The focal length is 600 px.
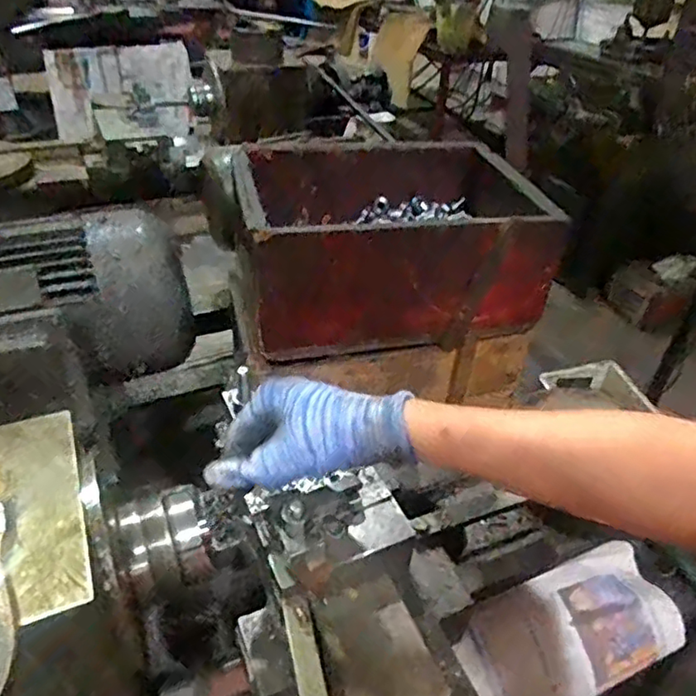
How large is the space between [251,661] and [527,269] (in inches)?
19.18

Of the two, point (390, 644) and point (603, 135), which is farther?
point (603, 135)

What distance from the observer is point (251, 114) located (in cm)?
130.5

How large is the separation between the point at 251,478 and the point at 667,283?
7.881 feet

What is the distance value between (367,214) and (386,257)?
0.227 meters

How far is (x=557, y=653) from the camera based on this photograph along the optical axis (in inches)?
22.60

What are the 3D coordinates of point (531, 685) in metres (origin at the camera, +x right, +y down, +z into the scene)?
(0.174, 0.319, 0.555)

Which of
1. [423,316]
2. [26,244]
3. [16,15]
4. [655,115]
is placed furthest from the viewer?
[16,15]

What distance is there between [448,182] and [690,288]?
1.953 meters

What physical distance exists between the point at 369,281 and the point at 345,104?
2.705ft

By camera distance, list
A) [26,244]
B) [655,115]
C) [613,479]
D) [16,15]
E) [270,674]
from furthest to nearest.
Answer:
[16,15] > [655,115] > [26,244] > [270,674] > [613,479]

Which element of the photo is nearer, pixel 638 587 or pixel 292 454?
pixel 292 454

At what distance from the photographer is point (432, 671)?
0.422 m

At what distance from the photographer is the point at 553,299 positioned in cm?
248.5

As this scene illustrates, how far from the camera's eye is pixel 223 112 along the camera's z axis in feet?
4.208

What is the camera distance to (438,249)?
645 mm

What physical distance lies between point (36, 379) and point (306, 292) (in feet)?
0.889

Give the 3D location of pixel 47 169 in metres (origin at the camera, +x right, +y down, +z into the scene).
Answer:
(-0.598, -0.356, 1.228)

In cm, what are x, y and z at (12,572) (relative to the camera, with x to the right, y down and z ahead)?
(-17.9, 12.0, 32.5)

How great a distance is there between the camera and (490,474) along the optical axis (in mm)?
377

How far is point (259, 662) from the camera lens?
0.445 m

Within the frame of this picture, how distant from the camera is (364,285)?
64.9 centimetres

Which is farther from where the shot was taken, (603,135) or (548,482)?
(603,135)
